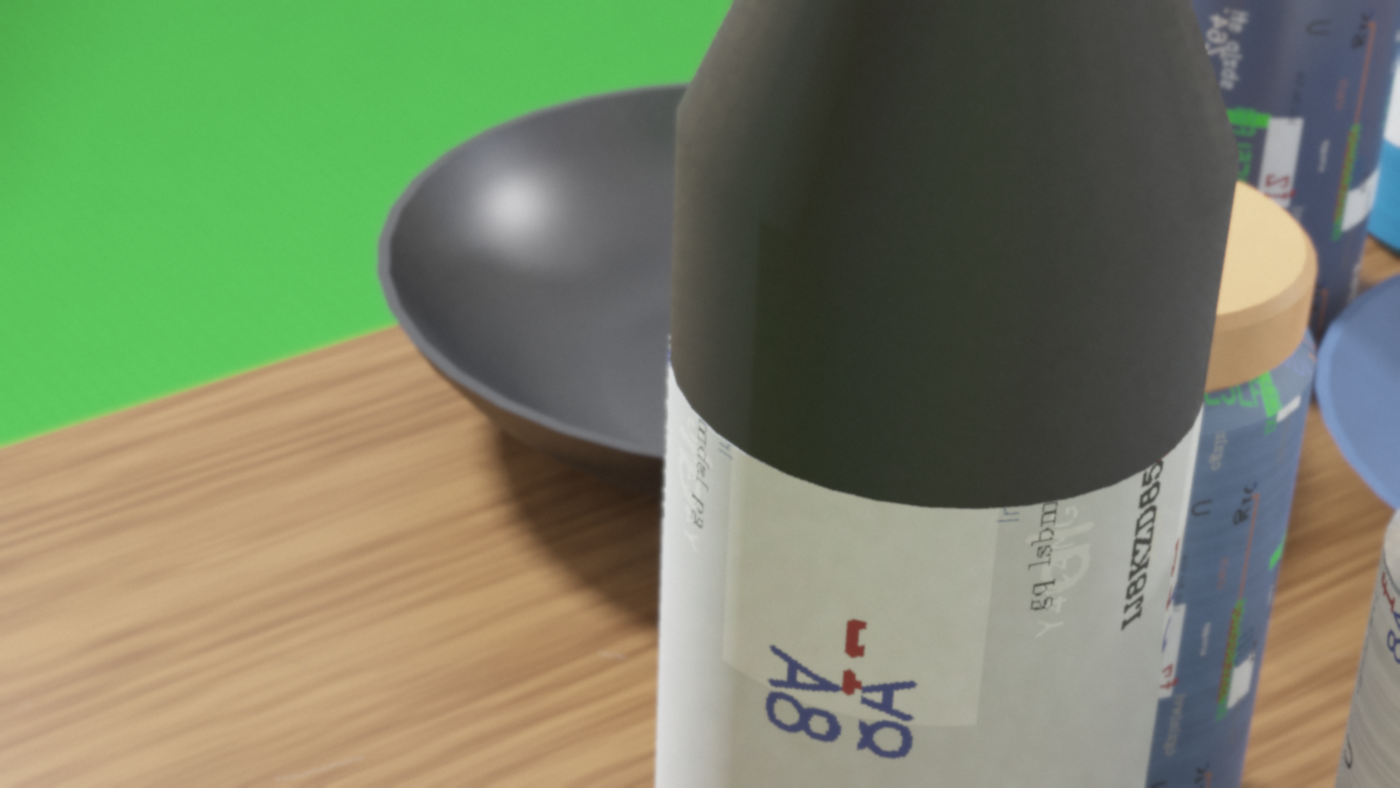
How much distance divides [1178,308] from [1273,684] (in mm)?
235

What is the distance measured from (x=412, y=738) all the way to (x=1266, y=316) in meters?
0.20

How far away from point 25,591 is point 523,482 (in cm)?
11.4

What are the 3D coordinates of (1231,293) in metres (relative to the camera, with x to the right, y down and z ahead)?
(0.087, -0.016, 0.443)

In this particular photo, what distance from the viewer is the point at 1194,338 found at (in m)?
0.36

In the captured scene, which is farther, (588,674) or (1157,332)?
(588,674)

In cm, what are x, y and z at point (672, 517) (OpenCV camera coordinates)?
(-0.4, 1.8, 38.8)

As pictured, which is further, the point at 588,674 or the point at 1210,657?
the point at 588,674

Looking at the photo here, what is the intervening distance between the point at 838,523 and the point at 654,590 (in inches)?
9.18

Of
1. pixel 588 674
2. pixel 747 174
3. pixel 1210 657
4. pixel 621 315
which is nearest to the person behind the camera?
pixel 747 174

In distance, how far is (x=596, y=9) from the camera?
279.0 centimetres

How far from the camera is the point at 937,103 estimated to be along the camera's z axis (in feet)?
1.09

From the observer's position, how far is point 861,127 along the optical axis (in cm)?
33.5

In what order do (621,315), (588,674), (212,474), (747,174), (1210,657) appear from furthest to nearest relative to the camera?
(621,315) → (212,474) → (588,674) → (1210,657) → (747,174)

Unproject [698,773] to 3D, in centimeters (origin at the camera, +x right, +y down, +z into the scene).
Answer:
(0.0, 5.6, 39.9)

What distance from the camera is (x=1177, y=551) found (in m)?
0.39

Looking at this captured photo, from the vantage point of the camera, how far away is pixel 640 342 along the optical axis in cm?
66.8

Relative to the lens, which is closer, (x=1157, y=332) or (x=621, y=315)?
(x=1157, y=332)

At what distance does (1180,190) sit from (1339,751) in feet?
0.78

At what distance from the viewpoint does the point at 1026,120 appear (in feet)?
1.09

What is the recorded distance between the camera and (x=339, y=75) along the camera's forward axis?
2.64 metres

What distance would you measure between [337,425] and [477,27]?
2143 millimetres

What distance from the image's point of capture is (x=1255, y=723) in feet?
1.82
